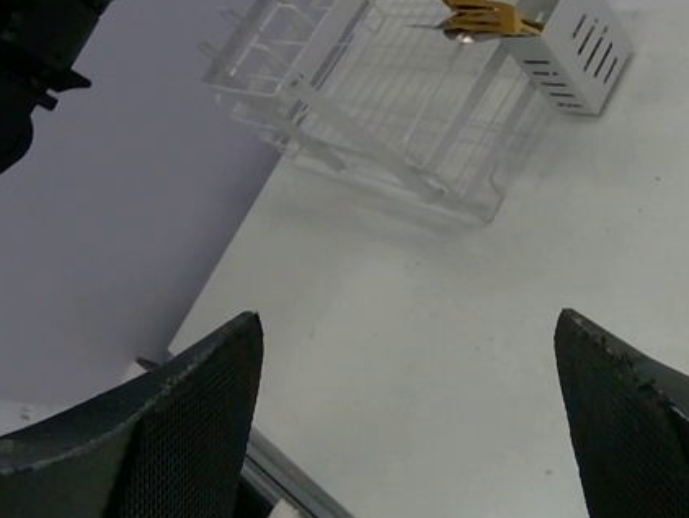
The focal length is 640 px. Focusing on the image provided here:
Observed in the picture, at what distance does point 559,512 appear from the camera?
1.436 feet

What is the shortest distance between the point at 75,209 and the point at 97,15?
428 millimetres

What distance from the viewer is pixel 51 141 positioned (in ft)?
2.645

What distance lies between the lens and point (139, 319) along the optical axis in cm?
92.4

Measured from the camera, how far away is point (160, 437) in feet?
0.303

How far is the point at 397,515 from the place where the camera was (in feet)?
1.738

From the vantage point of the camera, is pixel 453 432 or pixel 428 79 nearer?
pixel 453 432

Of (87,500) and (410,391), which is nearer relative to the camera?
(87,500)

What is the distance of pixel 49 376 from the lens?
0.875m

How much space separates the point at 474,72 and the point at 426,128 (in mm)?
84

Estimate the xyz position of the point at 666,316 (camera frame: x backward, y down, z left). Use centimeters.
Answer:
(-44.2, 4.2, -23.2)

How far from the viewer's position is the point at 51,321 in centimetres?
85.9

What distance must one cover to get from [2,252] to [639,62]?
740 mm

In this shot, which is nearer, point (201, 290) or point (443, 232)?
point (443, 232)

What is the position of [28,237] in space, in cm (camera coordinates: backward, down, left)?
(-81.9, -2.7, 38.0)

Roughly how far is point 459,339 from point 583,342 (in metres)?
0.456

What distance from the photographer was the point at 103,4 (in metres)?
0.456

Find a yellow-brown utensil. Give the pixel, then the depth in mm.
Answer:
(475, 13), 466 mm
